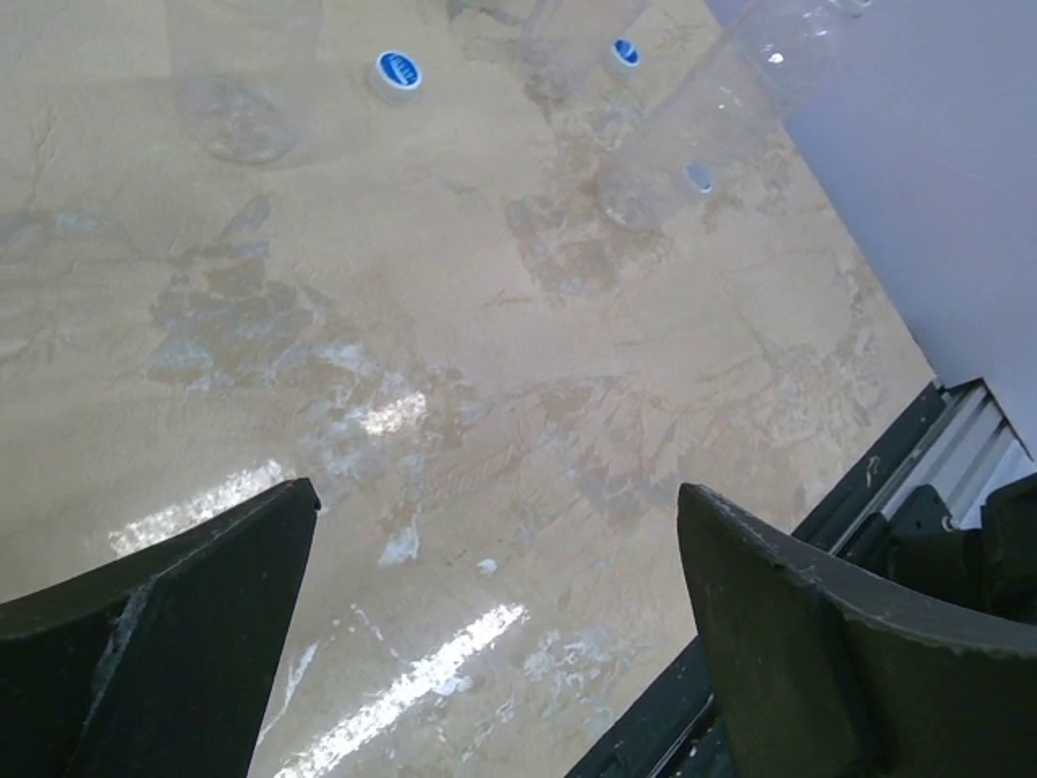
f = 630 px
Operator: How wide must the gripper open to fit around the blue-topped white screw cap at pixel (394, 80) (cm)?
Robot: 3.1 cm
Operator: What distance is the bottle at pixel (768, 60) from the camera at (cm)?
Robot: 34.8 cm
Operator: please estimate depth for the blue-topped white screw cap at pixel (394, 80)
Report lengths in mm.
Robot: 391 mm
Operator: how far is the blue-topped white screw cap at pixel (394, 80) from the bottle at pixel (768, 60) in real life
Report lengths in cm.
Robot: 22.2 cm
